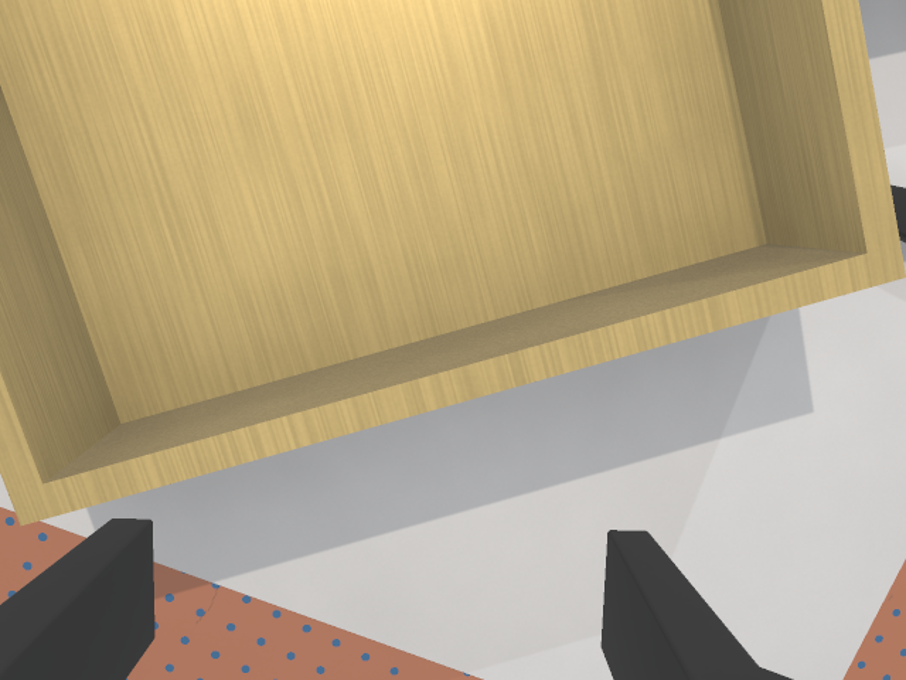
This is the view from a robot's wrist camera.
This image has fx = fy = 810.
Question: In gripper terms, how much left/right and up/down until the tool tip points at the surface at (891, 675)? Round it. Answer in a sentence.
Answer: It needs 14 centimetres to the right and 8 centimetres down.

Question: Would the surface at (210, 480) remain out ahead of the end effector after it moves 22 centimetres forward? Yes or no?
Answer: No

Question: Say how far the tool tip is from the surface at (566, 67). Round it. Tell me briefly.
Answer: Estimated at 13 centimetres.

Question: Lateral offset direction of the surface at (210, 480) relative to the TCP: left or right? Answer in a sentence.
Answer: That's left.

Question: Report the depth value at the surface at (891, 675). Round it. Tell me briefly.
Answer: Estimated at 23 centimetres.

